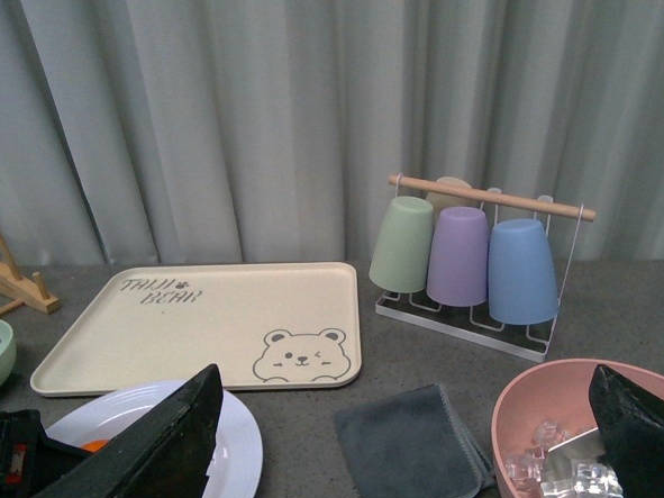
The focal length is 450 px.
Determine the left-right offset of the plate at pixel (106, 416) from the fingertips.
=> left 25.9 cm
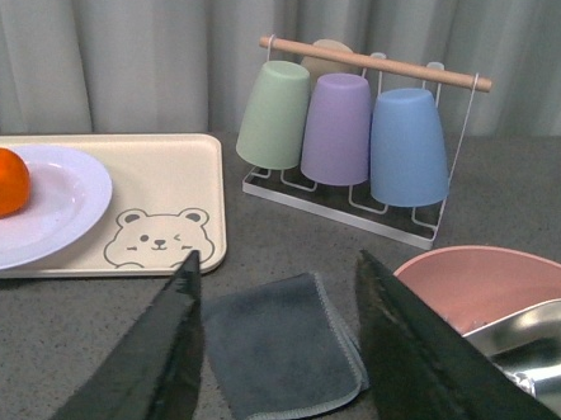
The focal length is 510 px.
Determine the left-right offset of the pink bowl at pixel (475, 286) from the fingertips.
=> right 19.6 cm
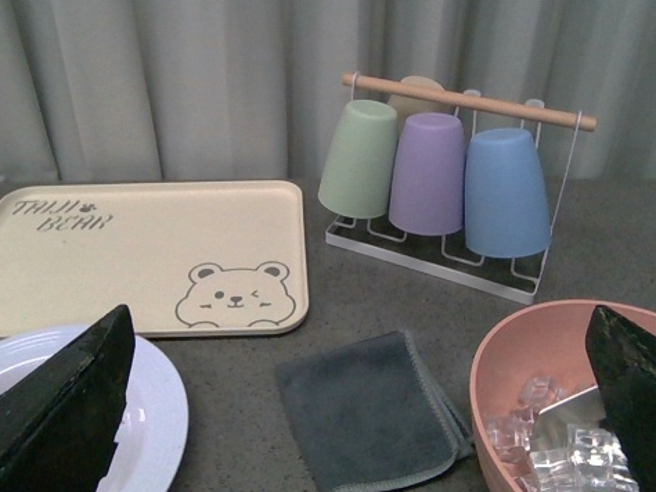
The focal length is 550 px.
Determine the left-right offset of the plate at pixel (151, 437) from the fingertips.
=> left 11.6 cm
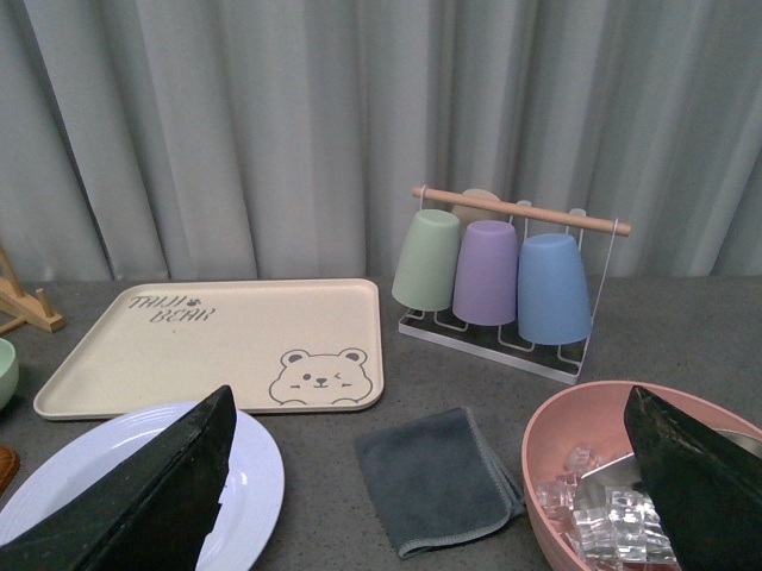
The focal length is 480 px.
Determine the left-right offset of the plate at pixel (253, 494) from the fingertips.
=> left 11.5 cm
